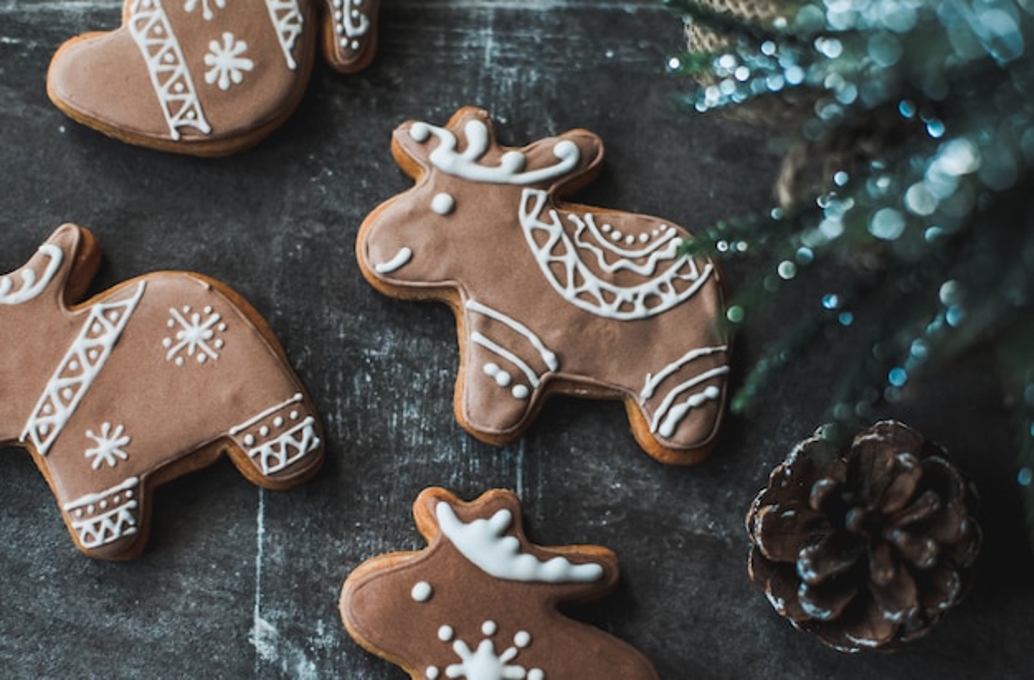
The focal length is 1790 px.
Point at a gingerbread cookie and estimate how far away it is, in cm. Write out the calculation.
Pixel: (552, 286)
Edges: (393, 154), (717, 418)
Size in pixels = √((717 − 393)² + (418 − 154)²) = 418 px
Physical size ≈ 9.5 cm
Depth = focal length × physical size / size in pixels = 1790 × 9.5 / 418 = 40.7 cm
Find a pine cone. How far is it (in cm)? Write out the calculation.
Pixel: (864, 538)
Edges: (752, 580), (973, 497)
Size in pixels = √((973 − 752)² + (580 − 497)²) = 236 px
Physical size ≈ 5.1 cm
Depth = focal length × physical size / size in pixels = 1790 × 5.1 / 236 = 38.7 cm
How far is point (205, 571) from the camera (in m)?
0.406
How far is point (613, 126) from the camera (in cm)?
42.4
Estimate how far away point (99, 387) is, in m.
0.400
